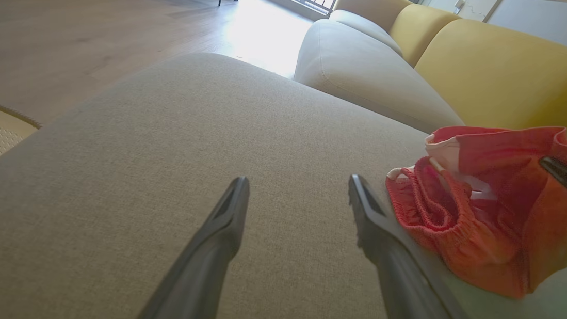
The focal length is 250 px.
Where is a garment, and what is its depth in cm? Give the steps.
Location: (488, 207)
Opposite edges: (476, 285), (498, 128)
Apparent size = √((498 - 476)² + (285 - 128)²) = 159 px
Actual size ≈ 14.9 cm
Distance = focal length × actual size / apparent size = 250 × 14.9 / 159 = 23.4 cm
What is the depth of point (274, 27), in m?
2.40
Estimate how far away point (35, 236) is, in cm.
15.3
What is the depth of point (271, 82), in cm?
43.4
